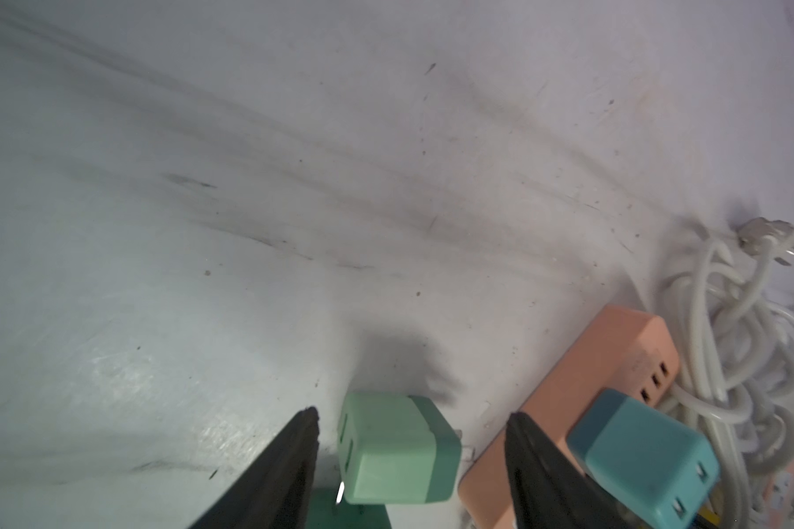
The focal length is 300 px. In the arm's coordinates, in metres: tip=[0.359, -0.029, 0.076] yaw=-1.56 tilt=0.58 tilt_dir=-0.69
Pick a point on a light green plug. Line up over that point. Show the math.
Light green plug: at (398, 448)
Spot straight below the gripper: (371, 363)
Error right in the picture ≈ 0.002 m
Error up in the picture ≈ -0.019 m
Picture right, in the arm's axes = (cos(yaw), sin(yaw)) = (cos(-1.56), sin(-1.56)) = (0.011, -1.000)
Picture up, in the arm's axes = (-sin(yaw), cos(yaw)) = (1.000, 0.011)
Move = error right × picture right + error up × picture up = 0.002 × (0.011, -1.000) + (-0.019) × (1.000, 0.011) = (-0.019, -0.002) m
Target = tip + move = (0.359, -0.029) + (-0.019, -0.002) = (0.340, -0.031) m
Distance to move = √((-0.019)² + (-0.002)²) = 0.019 m
Lined up to begin with (within 0.02 m)? 0.019 < 0.02, so yes
